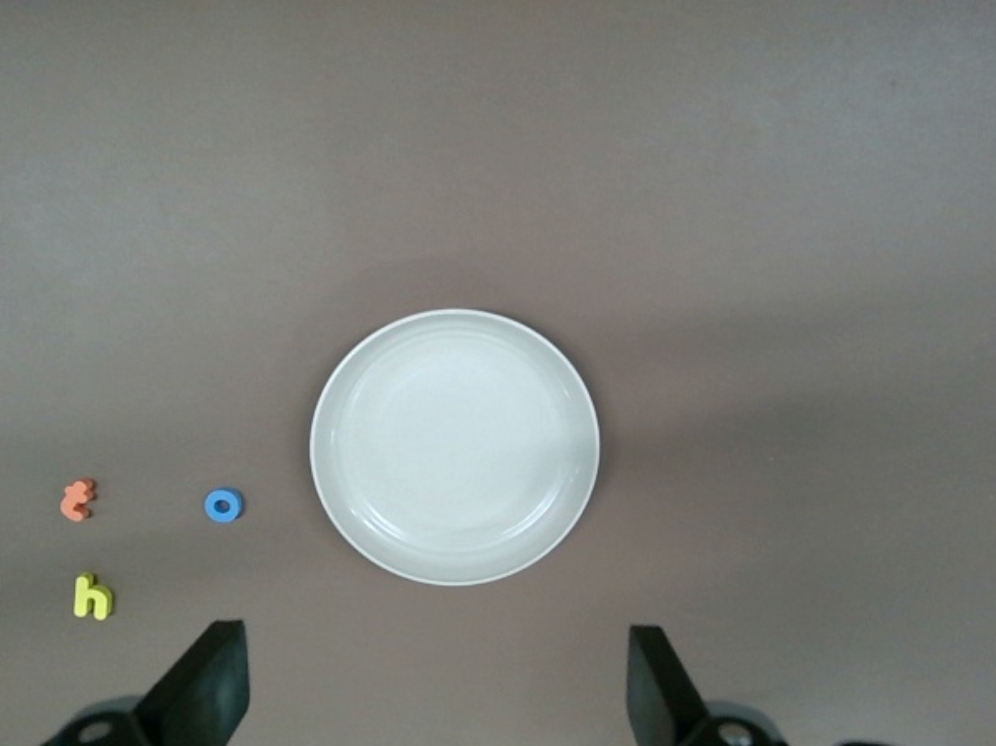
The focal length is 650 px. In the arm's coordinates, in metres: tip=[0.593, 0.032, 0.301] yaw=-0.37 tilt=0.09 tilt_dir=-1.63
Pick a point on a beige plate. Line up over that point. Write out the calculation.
Beige plate: at (454, 445)
Where the gripper would land: (455, 404)
Offset right in the picture ≈ -0.001 m
Offset up in the picture ≈ -0.030 m
Picture right, in the arm's axes = (cos(yaw), sin(yaw)) = (cos(-0.37), sin(-0.37)) = (0.932, -0.362)
Picture up, in the arm's axes = (-sin(yaw), cos(yaw)) = (0.362, 0.932)
Move = offset right * picture right + offset up * picture up = -0.001 * (0.932, -0.362) + (-0.030) * (0.362, 0.932) = (-0.012, -0.028) m
Target = tip + move = (0.593, 0.032) + (-0.012, -0.028) = (0.581, 0.004) m
Length of the move = sqrt((-0.012)^2 + (-0.028)^2) = 0.030 m
Lined up already (within 0.02 m)? 0.030 >= 0.02, so no
